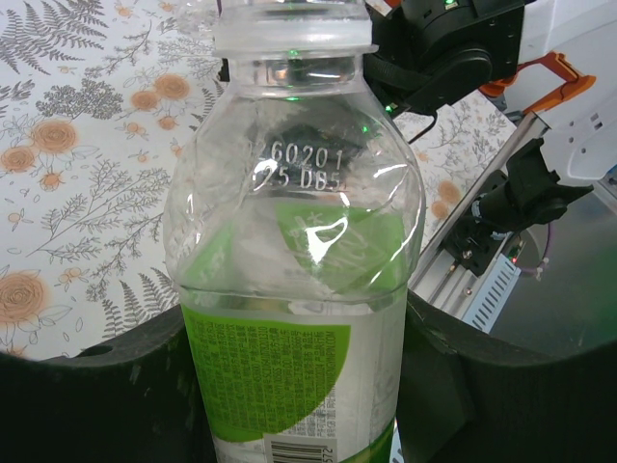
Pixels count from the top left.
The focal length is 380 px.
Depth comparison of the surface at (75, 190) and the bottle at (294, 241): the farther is the surface at (75, 190).
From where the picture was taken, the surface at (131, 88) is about 45 centimeters away.
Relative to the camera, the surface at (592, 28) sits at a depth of 23 centimeters.
